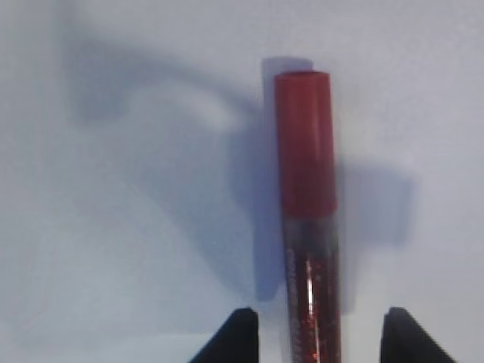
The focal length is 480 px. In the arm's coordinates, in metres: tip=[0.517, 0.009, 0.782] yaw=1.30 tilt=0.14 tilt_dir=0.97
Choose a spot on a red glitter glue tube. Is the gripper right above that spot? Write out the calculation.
Red glitter glue tube: pixel (312, 290)
Going straight down, the gripper lands at: (318, 330)
Offset right in the picture ≈ -0.001 m
Offset up in the picture ≈ 0.012 m
Picture right, in the arm's axes = (cos(yaw), sin(yaw)) = (cos(1.30), sin(1.30)) = (0.267, 0.964)
Picture up, in the arm's axes = (-sin(yaw), cos(yaw)) = (-0.964, 0.267)
Move = offset right · picture right + offset up · picture up = -0.001 · (0.267, 0.964) + 0.012 · (-0.964, 0.267) = (-0.012, 0.002) m
Goal = tip + move = (0.517, 0.009) + (-0.012, 0.002) = (0.505, 0.011) m
Length of the move = √((-0.012)² + 0.002²) = 0.012 m
Lined up (within 0.02 m)? 0.012 < 0.02, so yes
